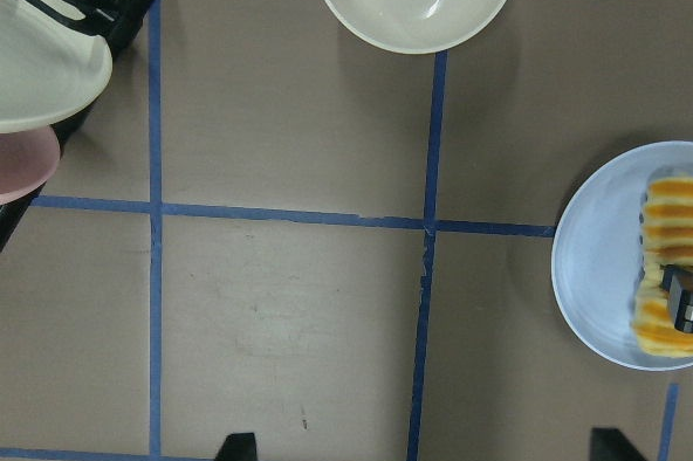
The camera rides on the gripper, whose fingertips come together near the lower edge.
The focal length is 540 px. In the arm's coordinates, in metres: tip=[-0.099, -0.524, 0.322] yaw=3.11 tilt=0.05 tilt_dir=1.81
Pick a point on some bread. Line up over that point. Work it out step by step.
Bread: pixel (683, 208)
Spot straight below the gripper: (386, 253)
Offset right in the image ≈ 0.244 m
Offset up in the image ≈ 0.042 m
Image right, in the arm's axes = (cos(yaw), sin(yaw)) = (cos(3.11), sin(3.11)) = (-1.000, 0.032)
Image up, in the arm's axes = (-sin(yaw), cos(yaw)) = (-0.032, -1.000)
Move = offset right × image right + offset up × image up = 0.244 × (-1.000, 0.032) + 0.042 × (-0.032, -1.000) = (-0.245, -0.034) m
Goal = tip + move = (-0.099, -0.524) + (-0.245, -0.034) = (-0.344, -0.558) m
Distance to move = √((-0.245)² + (-0.034)²) = 0.247 m
Lined up already (within 0.02 m)? 0.247 ≥ 0.02, so no
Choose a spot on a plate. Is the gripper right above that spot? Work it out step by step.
Plate: pixel (597, 259)
Spot straight below the gripper: (386, 253)
Offset right in the image ≈ 0.189 m
Offset up in the image ≈ -0.006 m
Image right, in the arm's axes = (cos(yaw), sin(yaw)) = (cos(3.11), sin(3.11)) = (-1.000, 0.032)
Image up, in the arm's axes = (-sin(yaw), cos(yaw)) = (-0.032, -1.000)
Move = offset right × image right + offset up × image up = 0.189 × (-1.000, 0.032) + (-0.006) × (-0.032, -1.000) = (-0.189, 0.012) m
Goal = tip + move = (-0.099, -0.524) + (-0.189, 0.012) = (-0.288, -0.512) m
Distance to move = √((-0.189)² + 0.012²) = 0.189 m
Lined up (within 0.02 m)? 0.189 ≥ 0.02, so no
